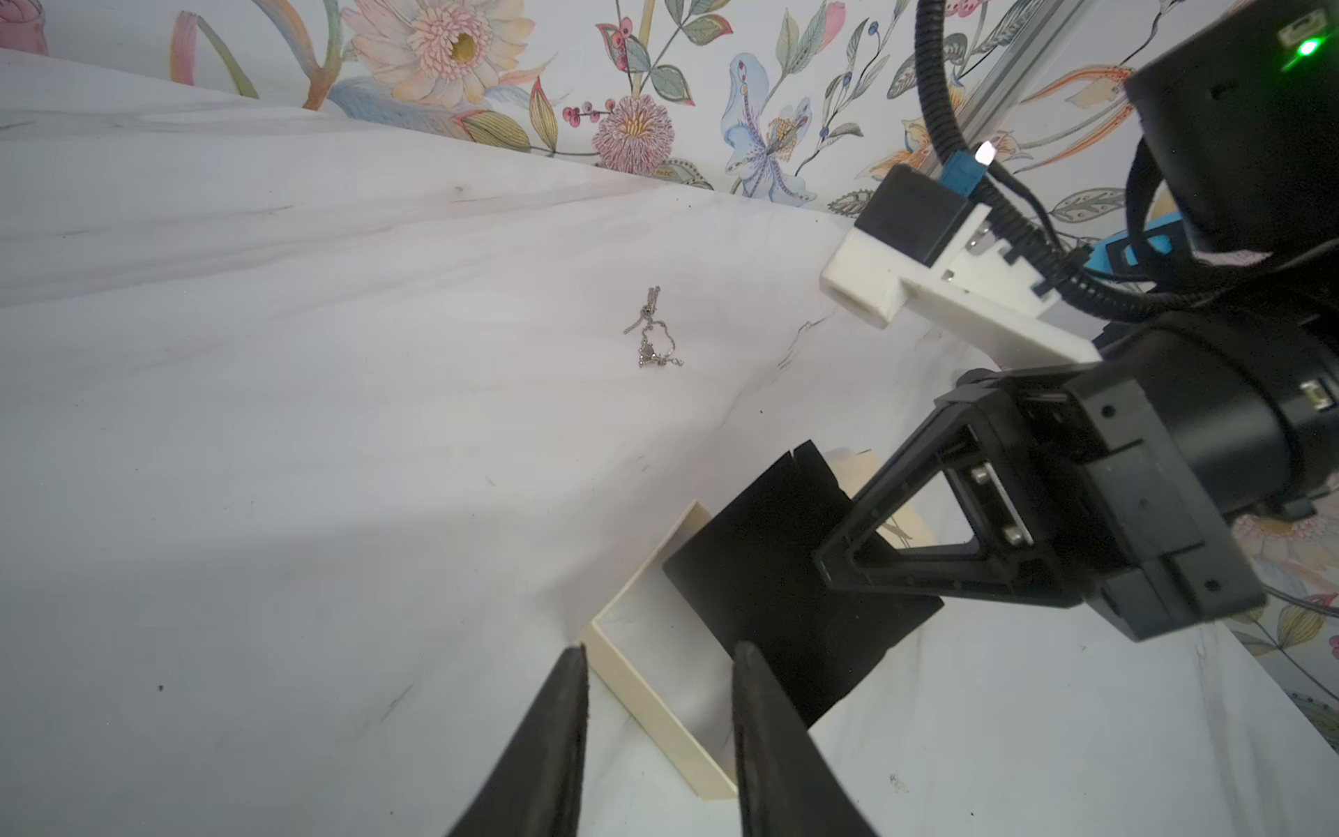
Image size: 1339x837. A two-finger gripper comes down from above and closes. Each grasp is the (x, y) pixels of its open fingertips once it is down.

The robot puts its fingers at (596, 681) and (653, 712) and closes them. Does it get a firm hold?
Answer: No

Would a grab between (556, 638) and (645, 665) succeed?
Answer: No

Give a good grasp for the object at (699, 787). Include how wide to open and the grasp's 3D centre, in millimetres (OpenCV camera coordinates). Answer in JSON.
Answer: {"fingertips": [[620, 743], [663, 693]], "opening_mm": 27, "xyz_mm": [-9, 125, 203]}

